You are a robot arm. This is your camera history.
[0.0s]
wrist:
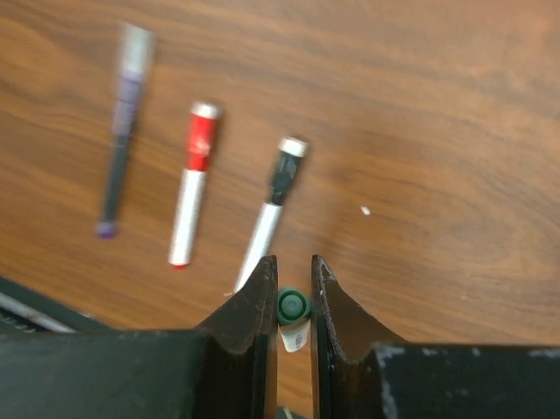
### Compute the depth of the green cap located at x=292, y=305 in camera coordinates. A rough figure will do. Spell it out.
One hundred twenty-one millimetres.

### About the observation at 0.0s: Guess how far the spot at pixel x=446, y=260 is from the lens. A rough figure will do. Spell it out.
Two hundred twenty-three millimetres.

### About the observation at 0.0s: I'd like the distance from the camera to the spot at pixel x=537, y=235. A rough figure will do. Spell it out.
Two hundred seven millimetres.

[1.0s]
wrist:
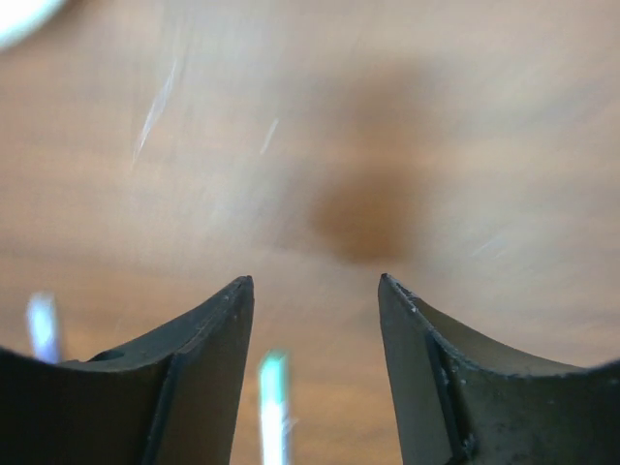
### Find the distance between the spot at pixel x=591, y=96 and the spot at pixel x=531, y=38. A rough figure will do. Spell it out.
Thirty-four millimetres.

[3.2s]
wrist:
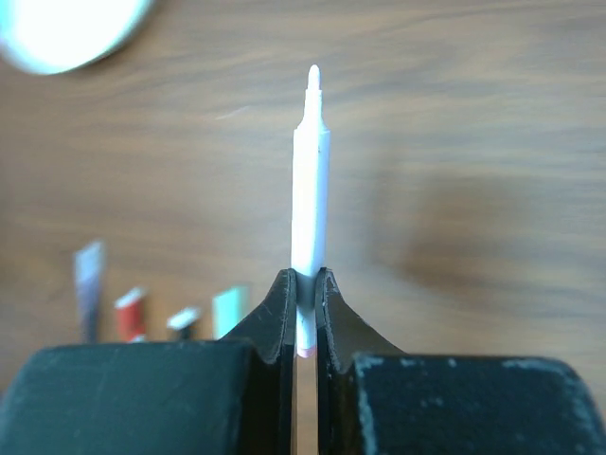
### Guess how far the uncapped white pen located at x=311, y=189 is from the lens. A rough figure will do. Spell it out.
One hundred twenty-nine millimetres.

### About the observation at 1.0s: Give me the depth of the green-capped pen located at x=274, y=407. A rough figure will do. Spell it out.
Two hundred twenty-nine millimetres.

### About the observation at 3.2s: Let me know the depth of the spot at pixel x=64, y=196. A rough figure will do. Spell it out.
Three hundred thirty-one millimetres.

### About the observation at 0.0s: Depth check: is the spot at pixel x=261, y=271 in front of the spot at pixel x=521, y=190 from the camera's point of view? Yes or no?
Yes.

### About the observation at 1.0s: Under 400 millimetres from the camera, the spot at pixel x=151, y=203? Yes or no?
Yes.

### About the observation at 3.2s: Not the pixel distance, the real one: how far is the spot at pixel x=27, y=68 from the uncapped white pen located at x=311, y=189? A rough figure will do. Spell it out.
Three hundred fifty millimetres.

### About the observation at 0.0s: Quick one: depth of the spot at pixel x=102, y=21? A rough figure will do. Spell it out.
Two hundred forty-three millimetres.

